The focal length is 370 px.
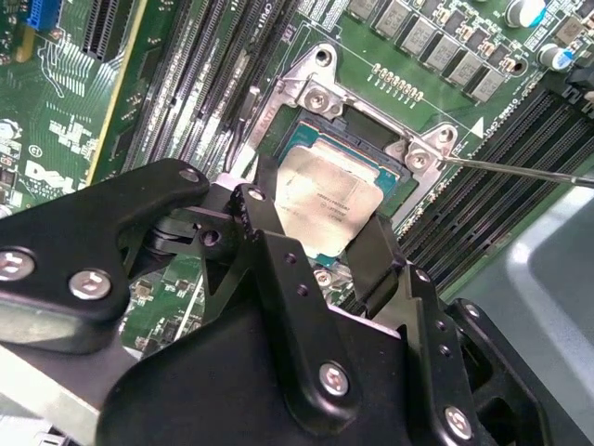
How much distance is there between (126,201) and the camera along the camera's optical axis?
86mm

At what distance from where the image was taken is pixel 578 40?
124mm

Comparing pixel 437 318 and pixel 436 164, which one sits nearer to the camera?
pixel 437 318

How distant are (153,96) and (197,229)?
0.06 metres

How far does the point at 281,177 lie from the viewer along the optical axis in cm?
14.5

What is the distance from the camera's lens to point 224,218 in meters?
0.11

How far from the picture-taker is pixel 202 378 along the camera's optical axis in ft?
0.20

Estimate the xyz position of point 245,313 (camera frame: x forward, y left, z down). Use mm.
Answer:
(78, 11, 20)

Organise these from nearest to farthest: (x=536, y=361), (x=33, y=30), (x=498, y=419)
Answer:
1. (x=498, y=419)
2. (x=33, y=30)
3. (x=536, y=361)

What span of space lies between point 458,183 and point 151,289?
0.509 ft

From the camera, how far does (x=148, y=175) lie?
0.325 ft

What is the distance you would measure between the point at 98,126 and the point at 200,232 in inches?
2.82

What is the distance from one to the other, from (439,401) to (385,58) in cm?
10.8

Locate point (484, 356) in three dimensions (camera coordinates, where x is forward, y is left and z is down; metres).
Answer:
(0.103, -0.053, 0.038)

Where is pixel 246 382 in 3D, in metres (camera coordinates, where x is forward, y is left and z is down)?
(0.064, 0.009, 0.028)

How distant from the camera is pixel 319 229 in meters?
0.16

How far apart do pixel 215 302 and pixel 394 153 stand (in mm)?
89

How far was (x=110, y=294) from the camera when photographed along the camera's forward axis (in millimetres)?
63

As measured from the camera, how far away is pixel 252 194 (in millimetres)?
117

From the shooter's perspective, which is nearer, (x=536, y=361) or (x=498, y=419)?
(x=498, y=419)

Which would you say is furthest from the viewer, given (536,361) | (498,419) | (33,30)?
(536,361)

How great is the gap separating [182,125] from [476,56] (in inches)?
4.24

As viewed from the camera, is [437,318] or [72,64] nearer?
[437,318]
